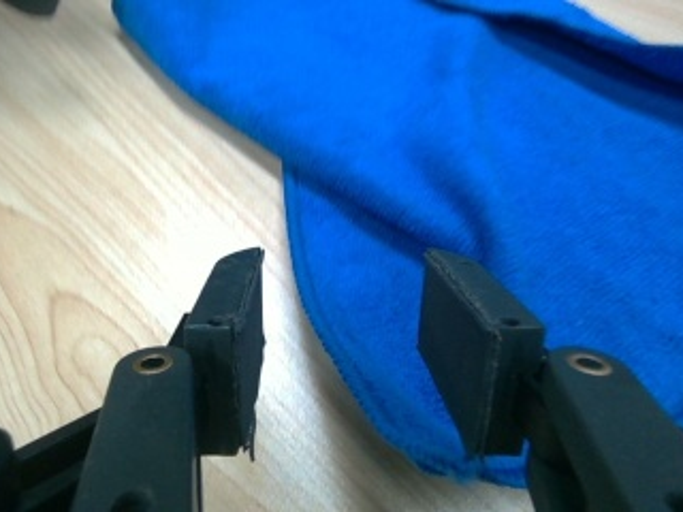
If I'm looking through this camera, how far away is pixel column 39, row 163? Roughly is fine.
18 cm

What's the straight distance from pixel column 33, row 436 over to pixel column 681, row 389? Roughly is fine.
19 cm

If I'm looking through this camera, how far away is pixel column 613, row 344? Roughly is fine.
15 cm

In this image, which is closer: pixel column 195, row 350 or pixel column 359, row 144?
Pixel column 195, row 350

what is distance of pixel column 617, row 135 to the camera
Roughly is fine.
21 cm

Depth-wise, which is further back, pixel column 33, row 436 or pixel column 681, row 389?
Pixel column 681, row 389

